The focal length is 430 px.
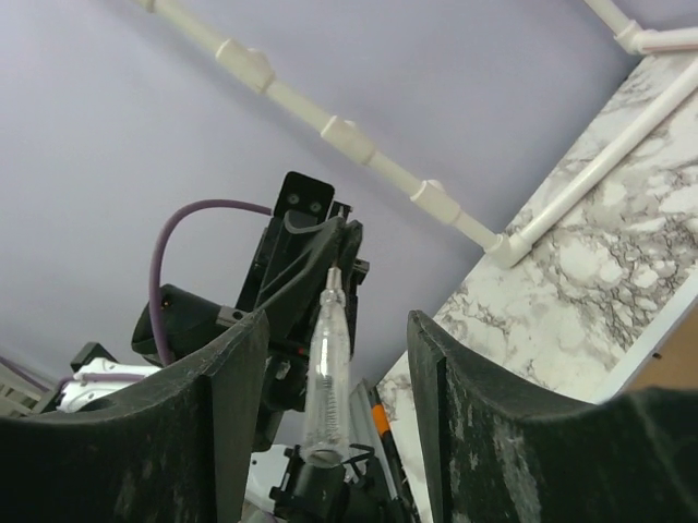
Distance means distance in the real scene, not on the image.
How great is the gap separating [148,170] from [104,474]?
27.33 inches

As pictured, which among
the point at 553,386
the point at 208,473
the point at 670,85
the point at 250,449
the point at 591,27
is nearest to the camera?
the point at 208,473

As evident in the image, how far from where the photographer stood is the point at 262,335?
143 millimetres

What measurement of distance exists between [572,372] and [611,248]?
0.156m

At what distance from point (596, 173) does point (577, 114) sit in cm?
21.5

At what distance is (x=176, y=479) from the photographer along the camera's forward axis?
0.075 m

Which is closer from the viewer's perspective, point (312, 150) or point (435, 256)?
point (312, 150)

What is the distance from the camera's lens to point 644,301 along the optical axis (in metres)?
0.411

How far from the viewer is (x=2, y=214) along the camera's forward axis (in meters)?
0.662

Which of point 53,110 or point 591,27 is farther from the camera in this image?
point 591,27

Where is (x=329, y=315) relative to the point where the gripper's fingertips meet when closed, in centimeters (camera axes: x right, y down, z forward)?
(-0.3, 0.0, 1.2)

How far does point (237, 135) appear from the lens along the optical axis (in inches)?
26.11

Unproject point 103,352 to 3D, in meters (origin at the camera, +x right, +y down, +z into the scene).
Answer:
(-0.283, 0.100, 0.480)

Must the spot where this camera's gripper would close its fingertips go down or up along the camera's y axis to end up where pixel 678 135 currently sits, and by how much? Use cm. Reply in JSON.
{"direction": "up", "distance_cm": 17.2}

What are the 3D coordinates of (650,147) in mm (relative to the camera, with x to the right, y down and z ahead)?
(374, -147, 529)

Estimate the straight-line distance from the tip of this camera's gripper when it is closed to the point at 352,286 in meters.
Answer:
0.150

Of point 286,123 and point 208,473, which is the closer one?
point 208,473

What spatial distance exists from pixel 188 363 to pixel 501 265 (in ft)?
1.953

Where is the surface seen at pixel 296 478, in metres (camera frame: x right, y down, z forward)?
(-0.064, 0.242, 0.480)

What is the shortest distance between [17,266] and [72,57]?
1.122 ft

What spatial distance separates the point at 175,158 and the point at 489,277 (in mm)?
523

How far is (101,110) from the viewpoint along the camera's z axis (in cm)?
63.4

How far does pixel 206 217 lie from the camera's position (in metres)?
0.697

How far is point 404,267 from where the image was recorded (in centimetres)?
75.4

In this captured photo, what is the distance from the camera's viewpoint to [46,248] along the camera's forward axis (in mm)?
682

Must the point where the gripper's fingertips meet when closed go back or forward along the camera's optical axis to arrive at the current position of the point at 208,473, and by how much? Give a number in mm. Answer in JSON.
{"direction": "back", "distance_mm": 58}

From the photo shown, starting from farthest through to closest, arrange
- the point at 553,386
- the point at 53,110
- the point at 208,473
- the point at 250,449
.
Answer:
the point at 53,110, the point at 553,386, the point at 250,449, the point at 208,473
